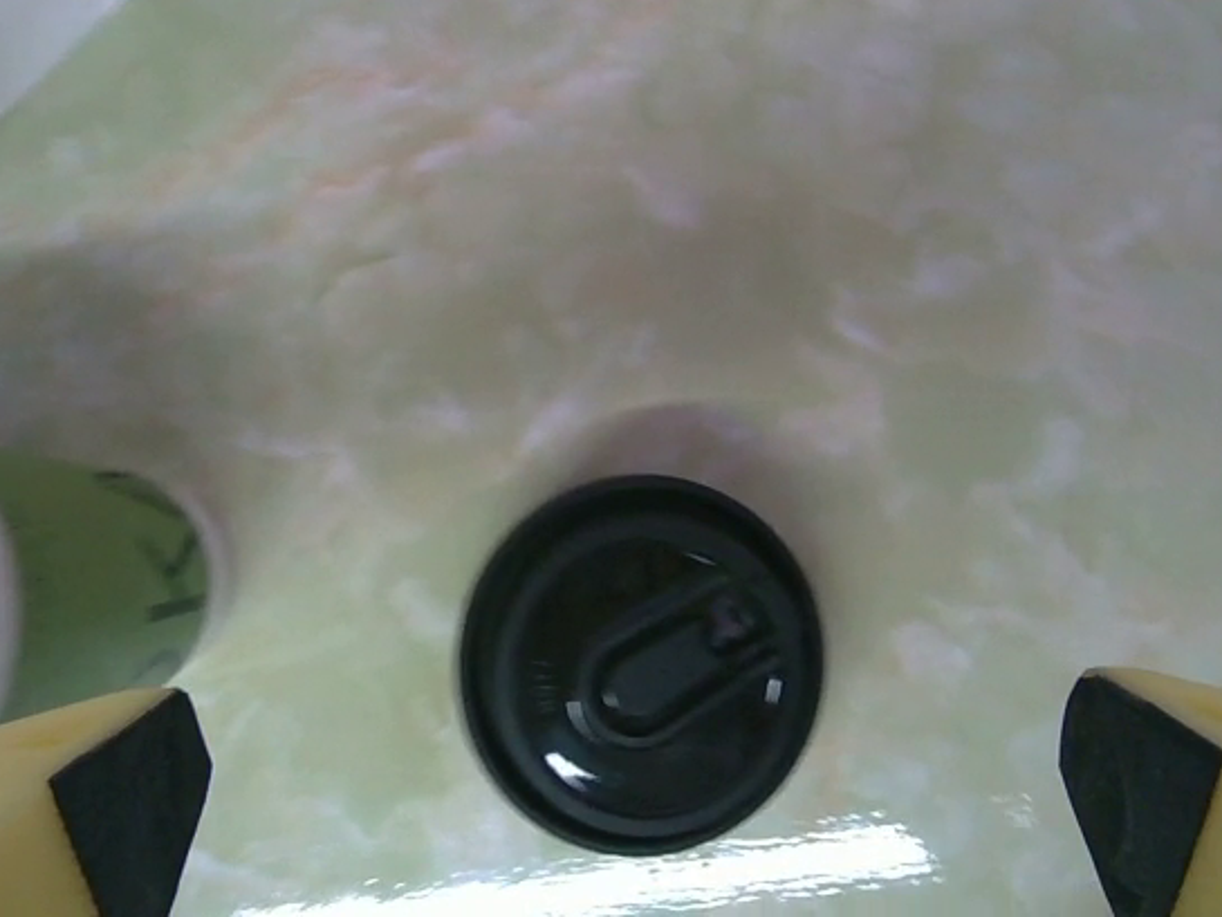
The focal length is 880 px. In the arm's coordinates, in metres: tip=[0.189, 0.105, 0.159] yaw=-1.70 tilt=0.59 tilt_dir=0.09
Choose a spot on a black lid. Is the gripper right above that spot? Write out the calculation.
Black lid: at (640, 664)
Spot straight below the gripper: (700, 606)
Gap right in the image ≈ -0.013 m
Gap up in the image ≈ -0.013 m
Image right, in the arm's axes = (cos(yaw), sin(yaw)) = (cos(-1.70), sin(-1.70)) = (-0.129, -0.992)
Image up, in the arm's axes = (-sin(yaw), cos(yaw)) = (0.992, -0.129)
Move = gap right × image right + gap up × image up = -0.013 × (-0.129, -0.992) + (-0.013) × (0.992, -0.129) = (-0.011, 0.015) m
Target = tip + move = (0.189, 0.105) + (-0.011, 0.015) = (0.178, 0.120) m
Length of the move = √((-0.011)² + 0.015²) = 0.019 m
Lined up (within 0.02 m)? 0.019 < 0.02, so yes
